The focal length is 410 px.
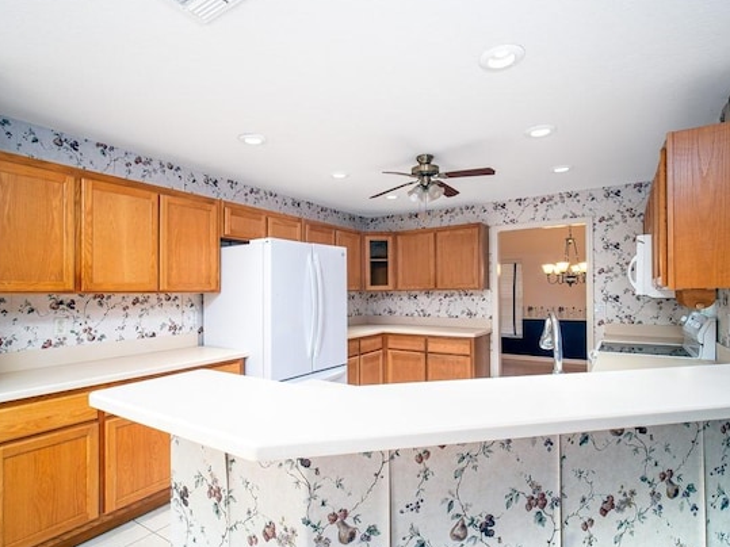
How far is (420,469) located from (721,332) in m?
2.12

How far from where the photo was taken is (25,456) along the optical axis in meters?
1.92

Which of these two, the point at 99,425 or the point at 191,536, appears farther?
the point at 99,425

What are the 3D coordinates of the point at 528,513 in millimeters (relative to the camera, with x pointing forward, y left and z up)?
(1228, -476, -700)

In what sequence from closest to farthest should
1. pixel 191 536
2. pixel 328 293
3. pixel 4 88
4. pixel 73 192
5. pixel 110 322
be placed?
pixel 191 536, pixel 4 88, pixel 73 192, pixel 110 322, pixel 328 293

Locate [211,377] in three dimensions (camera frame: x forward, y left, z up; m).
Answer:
(1.34, 0.50, -0.34)

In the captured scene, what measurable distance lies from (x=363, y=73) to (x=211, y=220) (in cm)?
181

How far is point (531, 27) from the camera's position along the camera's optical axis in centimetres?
155

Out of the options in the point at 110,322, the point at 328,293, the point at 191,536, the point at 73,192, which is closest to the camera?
the point at 191,536

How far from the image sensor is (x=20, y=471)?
1905mm

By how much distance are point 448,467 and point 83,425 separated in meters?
1.99

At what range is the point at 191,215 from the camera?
9.82ft

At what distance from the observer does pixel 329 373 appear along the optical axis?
11.4 ft

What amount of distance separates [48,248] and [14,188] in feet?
1.09

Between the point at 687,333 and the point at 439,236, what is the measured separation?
2452 millimetres

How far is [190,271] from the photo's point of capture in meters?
2.97

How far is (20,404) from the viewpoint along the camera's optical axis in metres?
1.91

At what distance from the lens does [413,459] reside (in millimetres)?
1137

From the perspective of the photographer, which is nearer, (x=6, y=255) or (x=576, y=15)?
(x=576, y=15)

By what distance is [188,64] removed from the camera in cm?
175

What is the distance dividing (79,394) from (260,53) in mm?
1918

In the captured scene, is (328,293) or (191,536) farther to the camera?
(328,293)

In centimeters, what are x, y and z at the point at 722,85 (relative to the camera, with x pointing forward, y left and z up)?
(203, -171, 90)
